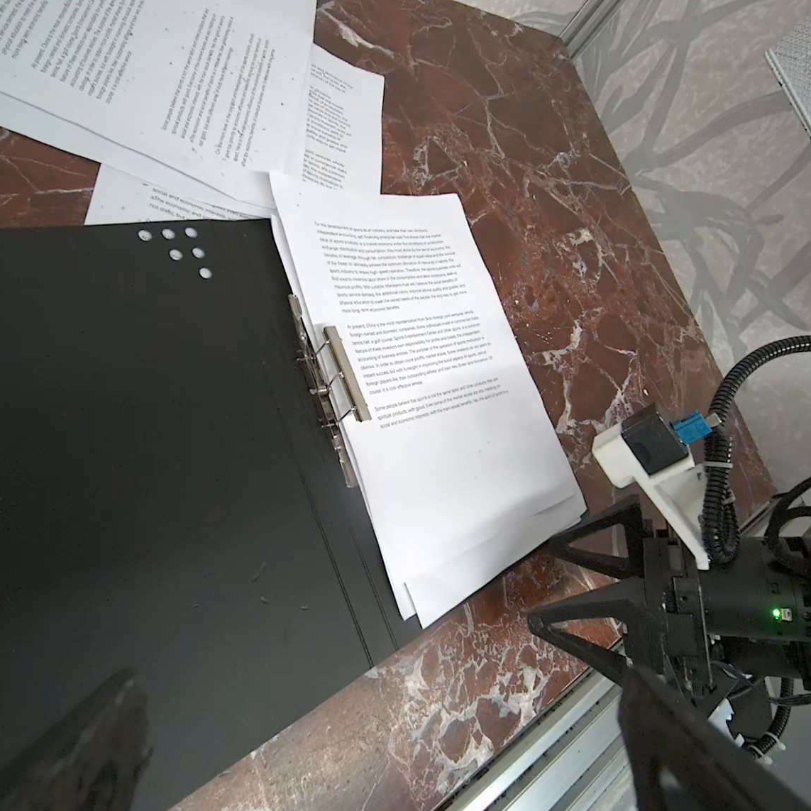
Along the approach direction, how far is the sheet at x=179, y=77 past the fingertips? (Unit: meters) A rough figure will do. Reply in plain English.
The fingertips would draw even with the sheet at x=179, y=77 after a forward move of 0.38 meters.
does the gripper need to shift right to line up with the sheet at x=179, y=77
Nope.
